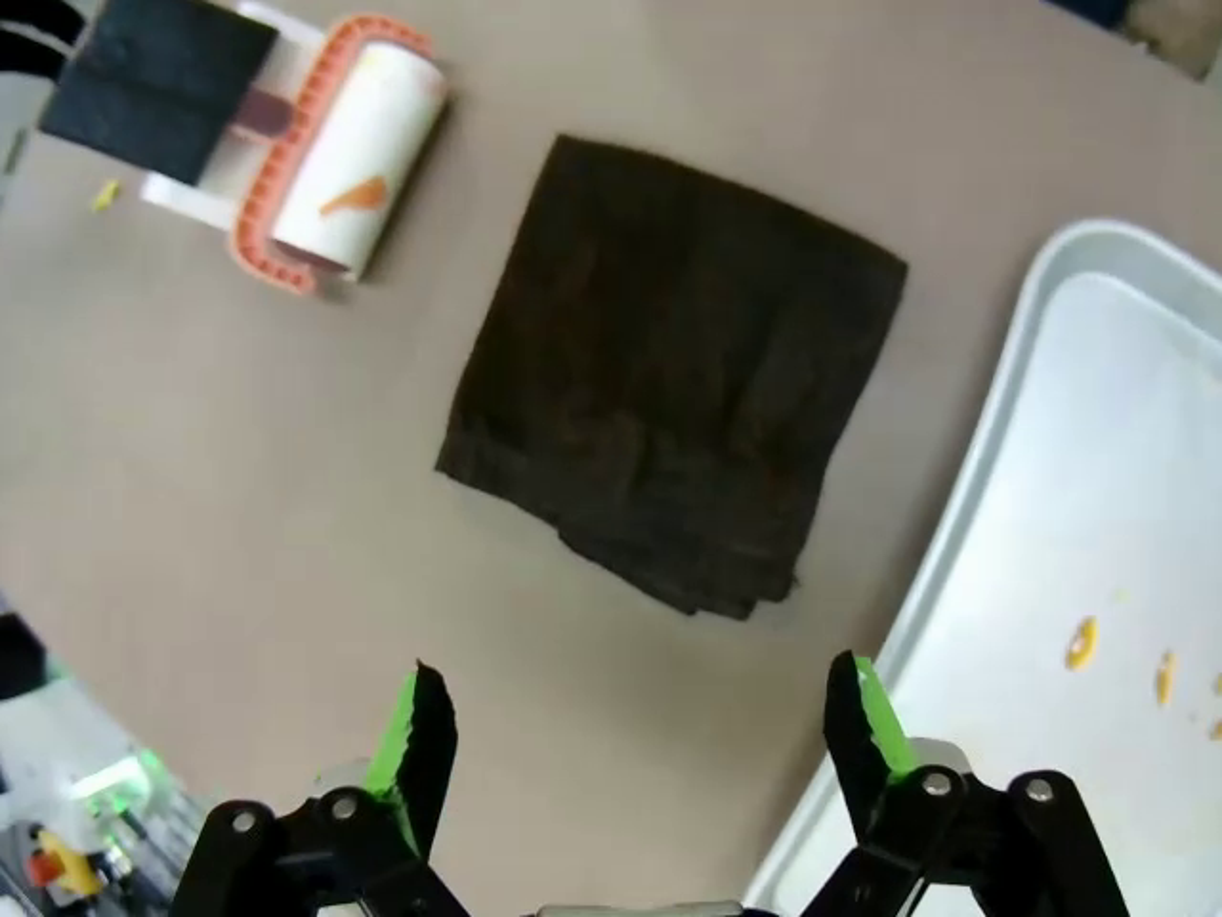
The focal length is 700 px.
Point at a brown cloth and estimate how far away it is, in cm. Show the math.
Position in the image: (680, 342)
Edges: (597, 562), (738, 187)
Span in the image = sqrt((738 - 597)**2 + (562 - 187)**2) = 401 px
True span ~ 16.4 cm
Depth = focal length * true span / span in the image = 700 * 16.4 / 401 = 28.6 cm
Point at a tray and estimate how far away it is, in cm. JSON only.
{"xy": [1083, 511], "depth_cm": 23.9}
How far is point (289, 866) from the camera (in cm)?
8.8
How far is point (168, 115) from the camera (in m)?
0.231
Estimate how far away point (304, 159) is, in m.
0.270
